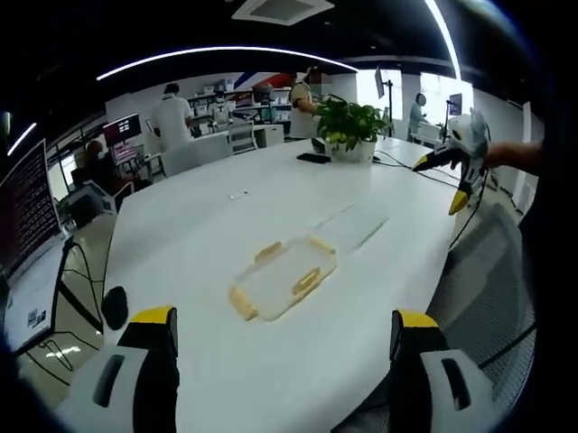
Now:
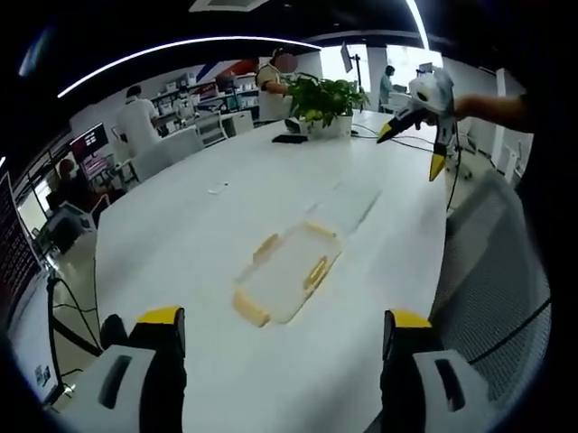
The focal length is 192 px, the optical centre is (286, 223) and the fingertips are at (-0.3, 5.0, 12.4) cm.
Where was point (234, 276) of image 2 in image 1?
[235, 273]
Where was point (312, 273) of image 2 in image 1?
[302, 281]
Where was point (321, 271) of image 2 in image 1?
[311, 281]
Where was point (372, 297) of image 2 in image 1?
[357, 311]
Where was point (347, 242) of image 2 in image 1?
[344, 259]
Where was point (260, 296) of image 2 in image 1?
[253, 294]
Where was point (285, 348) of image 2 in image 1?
[265, 342]
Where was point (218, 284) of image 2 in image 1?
[219, 278]
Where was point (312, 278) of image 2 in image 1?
[302, 285]
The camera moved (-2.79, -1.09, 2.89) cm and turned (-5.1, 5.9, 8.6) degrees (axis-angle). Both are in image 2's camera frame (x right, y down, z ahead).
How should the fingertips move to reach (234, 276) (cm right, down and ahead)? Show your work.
In image 1: (235, 273)
Lens distortion: small
With the camera's turn undone = (235, 273) rotated by (5.1, -5.9, -8.6) degrees = (222, 265)
Disparity in x = 222 - 234 = -12 px
Pixels from centre = 222 - 286 = -64 px
Depth = (focal length * move right - pixels from centre * move ahead) / disparity = (192 * (-2.79) - (-64) * 2.89) / (-12) = (-535.68 - (-184.96)) / (-12) = -350.72 / (-12) = 29.2 cm
Right of the camera ~ -8.3 cm
Down from the camera ~ 8.6 cm
From the fingertips = (right, down, depth) - fingertips = (-8.3, 8.6, 29.2) - (-0.3, 5.0, 12.4) = (-8.0, 3.6, 16.8) cm
Would the fingertips close on that exact spot? no
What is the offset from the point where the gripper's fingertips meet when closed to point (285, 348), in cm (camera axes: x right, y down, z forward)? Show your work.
In image 1: (265, 342)
Lens distortion: too large to triangulate
Depth ~ 20.1 cm
Right of the camera ~ 0.0 cm
Down from the camera ~ 15.6 cm
From the fingertips = (right, down, depth) - fingertips = (0.0, 15.6, 20.1) - (-0.3, 5.0, 12.4) = (0.3, 10.6, 7.7) cm
Would the fingertips close on that exact spot? no
